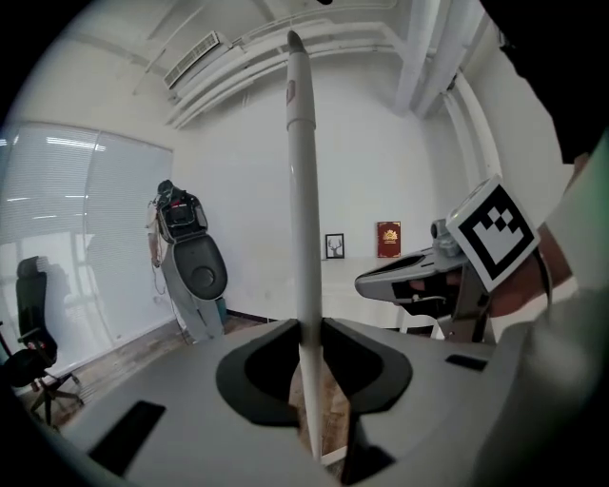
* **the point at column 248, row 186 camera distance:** 1.364 meters
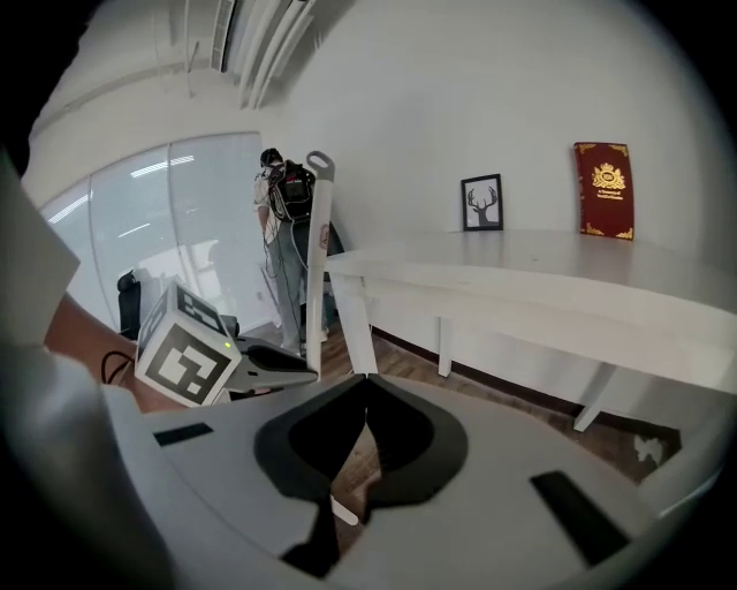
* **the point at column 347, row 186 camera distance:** 1.074 meters
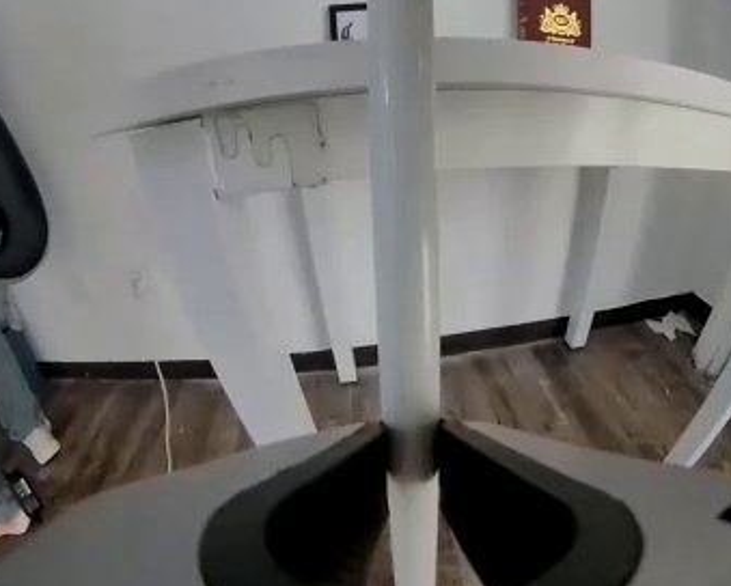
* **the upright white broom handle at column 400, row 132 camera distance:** 0.083 meters
